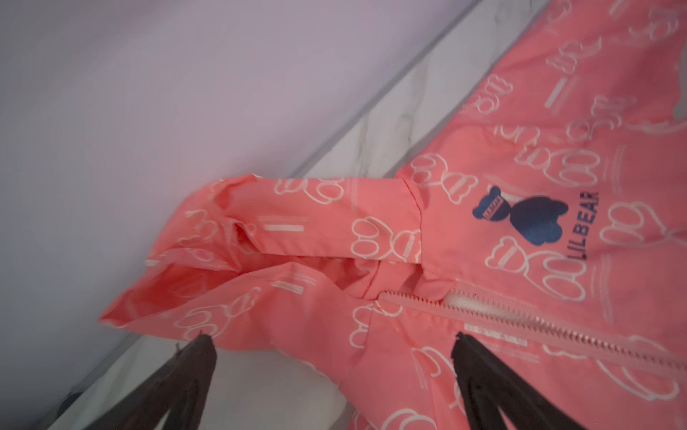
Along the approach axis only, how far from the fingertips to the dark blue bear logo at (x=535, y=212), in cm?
14.1 cm
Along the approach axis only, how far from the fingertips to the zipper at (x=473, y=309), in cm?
8.8 cm
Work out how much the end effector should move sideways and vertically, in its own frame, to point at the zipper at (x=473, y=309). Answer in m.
Right 0.115 m; down 0.076 m
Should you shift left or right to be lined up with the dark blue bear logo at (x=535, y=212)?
Right
